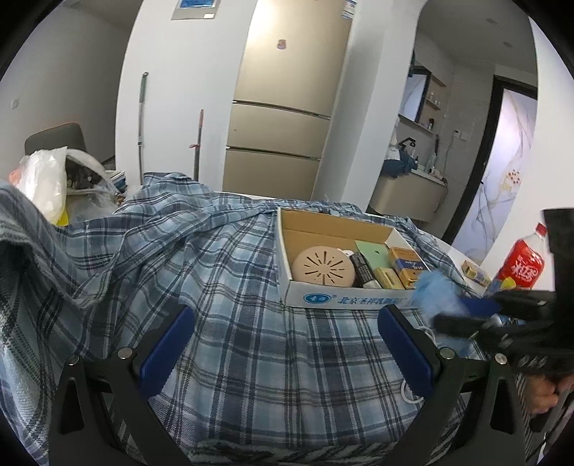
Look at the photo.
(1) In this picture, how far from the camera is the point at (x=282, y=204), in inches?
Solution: The distance between the lens and the point at (x=282, y=204) is 17.8 inches.
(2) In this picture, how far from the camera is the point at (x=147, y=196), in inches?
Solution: The distance between the lens and the point at (x=147, y=196) is 12.7 inches.
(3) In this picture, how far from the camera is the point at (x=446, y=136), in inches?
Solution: The distance between the lens and the point at (x=446, y=136) is 63.6 inches.
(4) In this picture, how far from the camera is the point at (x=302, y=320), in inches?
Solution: The distance between the lens and the point at (x=302, y=320) is 8.9 inches.
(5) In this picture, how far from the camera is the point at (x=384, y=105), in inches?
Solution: The distance between the lens and the point at (x=384, y=105) is 43.6 inches.
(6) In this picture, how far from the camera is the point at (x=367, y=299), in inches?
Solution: The distance between the lens and the point at (x=367, y=299) is 9.7 inches.
